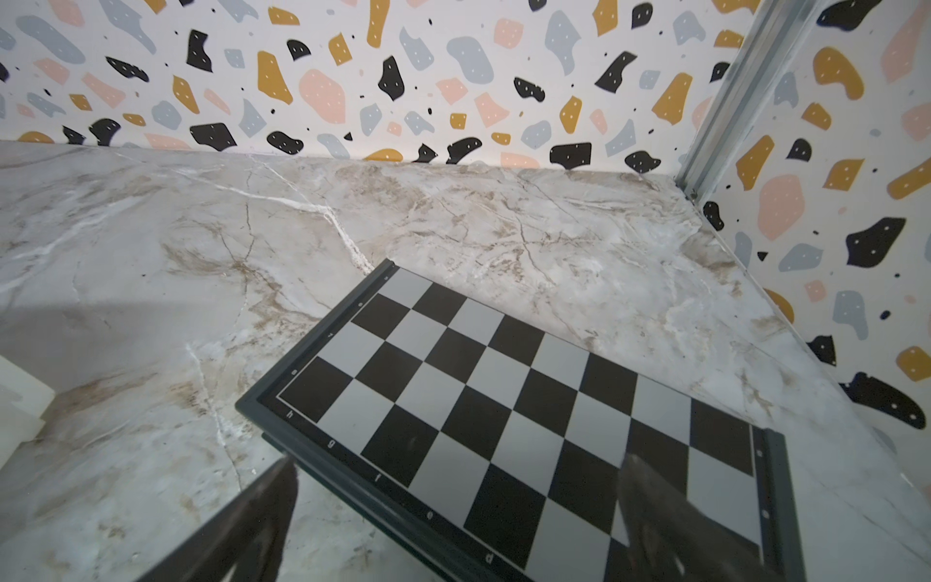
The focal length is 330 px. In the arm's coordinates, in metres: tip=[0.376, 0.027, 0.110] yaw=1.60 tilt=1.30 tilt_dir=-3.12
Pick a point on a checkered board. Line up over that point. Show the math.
Checkered board: at (473, 419)
Where the gripper would land: (456, 532)
Error right in the picture ≈ 0.008 m
Error up in the picture ≈ 0.044 m
Picture right, in the arm's axes = (cos(yaw), sin(yaw)) = (cos(1.60), sin(1.60)) = (-0.029, 1.000)
Picture up, in the arm's axes = (-sin(yaw), cos(yaw)) = (-1.000, -0.029)
Move = error right × picture right + error up × picture up = 0.008 × (-0.029, 1.000) + 0.044 × (-1.000, -0.029) = (-0.044, 0.007) m
New position = tip + move = (0.376, 0.027) + (-0.044, 0.007) = (0.332, 0.034) m
Distance to move = √((-0.044)² + 0.007²) = 0.045 m
Lined up already (within 0.02 m)? 0.045 ≥ 0.02, so no
